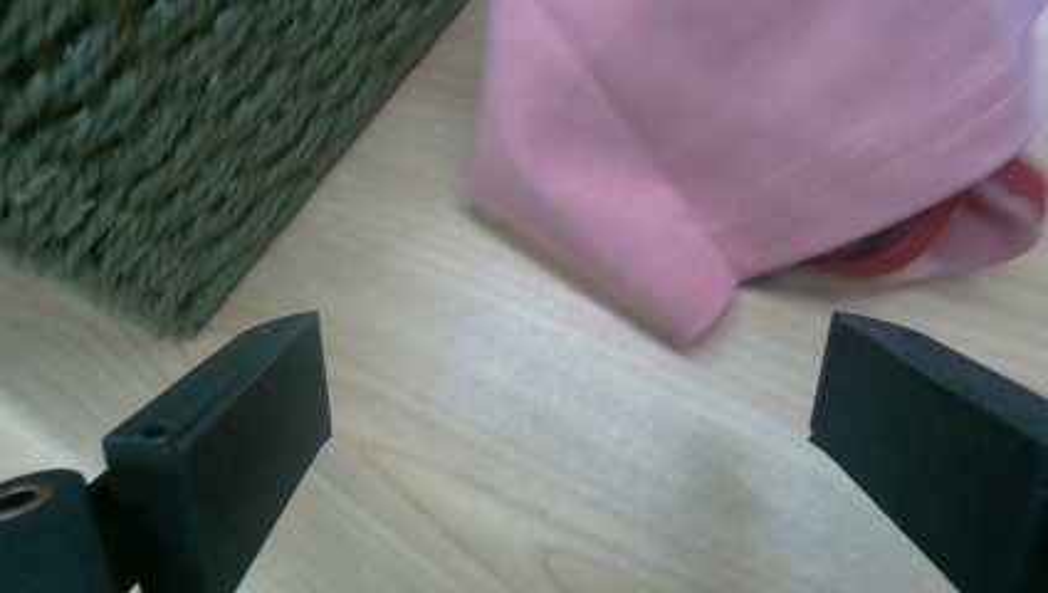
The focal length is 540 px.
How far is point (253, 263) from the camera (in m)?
0.160
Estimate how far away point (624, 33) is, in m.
0.122
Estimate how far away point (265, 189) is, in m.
0.150
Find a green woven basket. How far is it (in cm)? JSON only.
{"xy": [186, 105], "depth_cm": 11.9}
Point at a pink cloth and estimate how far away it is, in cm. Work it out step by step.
Position in the image: (715, 137)
Opposite edges: (470, 170), (997, 170)
Size in the image = 997 - 470 = 527 px
Actual size: about 11.9 cm
Depth = focal length * actual size / size in the image = 540 * 11.9 / 527 = 12.2 cm
